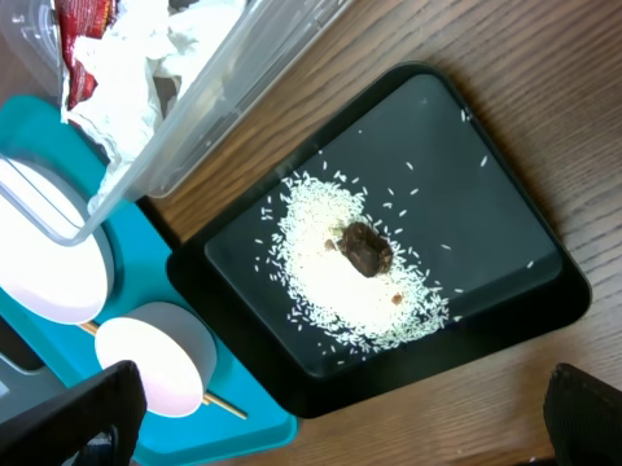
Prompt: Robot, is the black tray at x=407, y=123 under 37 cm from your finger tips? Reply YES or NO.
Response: YES

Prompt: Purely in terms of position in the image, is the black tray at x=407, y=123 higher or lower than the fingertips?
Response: higher

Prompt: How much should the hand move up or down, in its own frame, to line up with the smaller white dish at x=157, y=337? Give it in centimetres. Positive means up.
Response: -16.9

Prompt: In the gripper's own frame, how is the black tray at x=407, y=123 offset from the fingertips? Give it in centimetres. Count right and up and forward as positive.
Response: [4.1, 2.2, 20.5]

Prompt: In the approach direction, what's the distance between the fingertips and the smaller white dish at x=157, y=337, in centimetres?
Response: 22.7

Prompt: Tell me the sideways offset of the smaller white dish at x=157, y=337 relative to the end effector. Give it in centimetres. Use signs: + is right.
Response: -16.6

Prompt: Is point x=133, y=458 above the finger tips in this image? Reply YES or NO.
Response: NO

